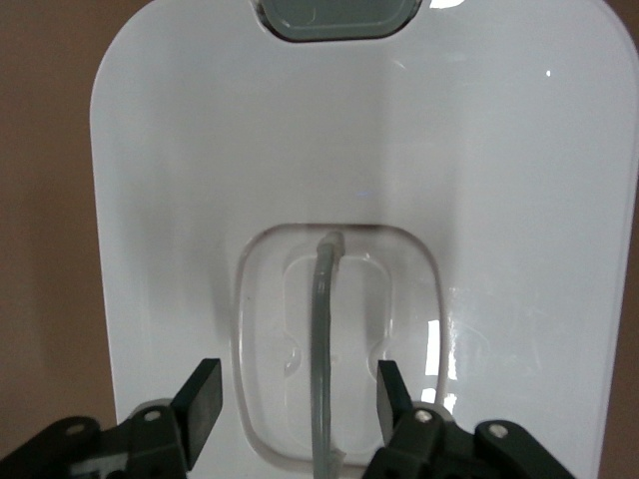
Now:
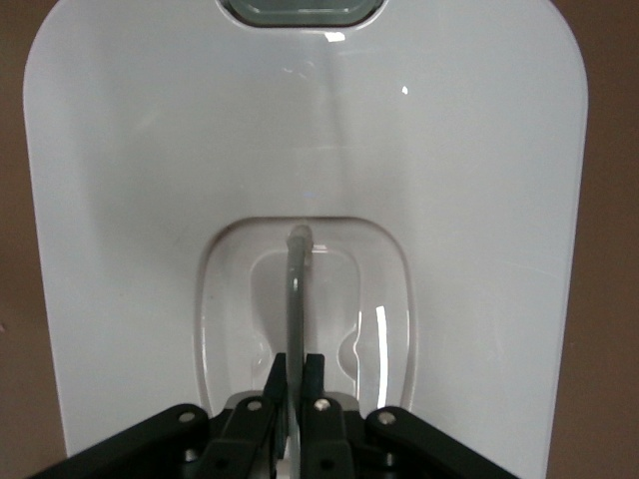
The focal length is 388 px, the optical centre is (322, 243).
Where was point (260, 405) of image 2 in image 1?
on the gripper
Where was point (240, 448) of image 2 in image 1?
on the gripper
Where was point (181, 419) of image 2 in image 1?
on the gripper
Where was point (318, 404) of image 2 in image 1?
on the gripper
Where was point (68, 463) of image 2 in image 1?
on the gripper
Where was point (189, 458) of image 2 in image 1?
on the gripper
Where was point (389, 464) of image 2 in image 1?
on the gripper
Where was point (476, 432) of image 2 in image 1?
out of view
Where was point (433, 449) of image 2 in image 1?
on the gripper
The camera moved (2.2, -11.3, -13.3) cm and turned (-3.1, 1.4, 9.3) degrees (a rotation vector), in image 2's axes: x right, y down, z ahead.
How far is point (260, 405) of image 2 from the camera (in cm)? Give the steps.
Same point in image 1: it moves with the camera, so can't triangulate
Estimated depth ≈ 11.8 cm
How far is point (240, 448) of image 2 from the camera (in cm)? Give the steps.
Same point in image 1: it moves with the camera, so can't triangulate
Estimated depth ≈ 9.1 cm
